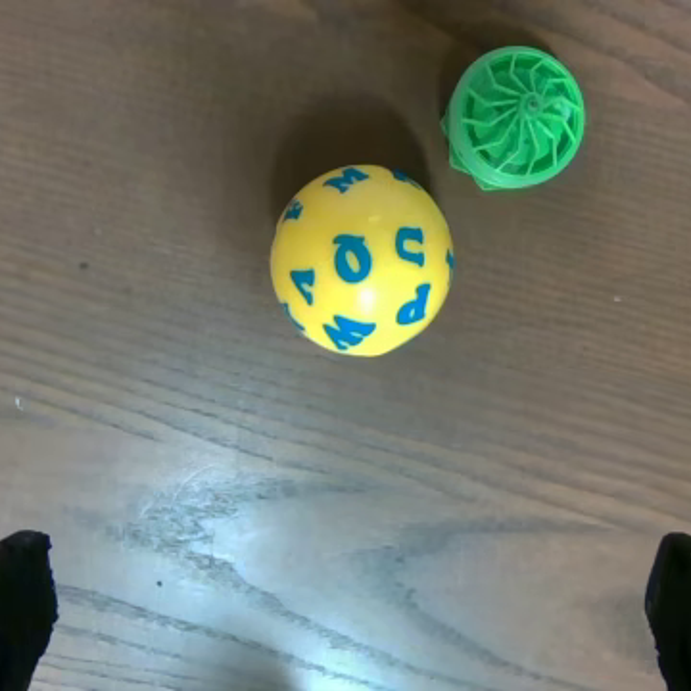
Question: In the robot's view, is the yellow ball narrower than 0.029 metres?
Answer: No.

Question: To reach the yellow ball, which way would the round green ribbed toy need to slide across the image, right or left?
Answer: Left.

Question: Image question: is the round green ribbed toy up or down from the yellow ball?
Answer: Up.

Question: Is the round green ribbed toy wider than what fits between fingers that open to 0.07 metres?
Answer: No.

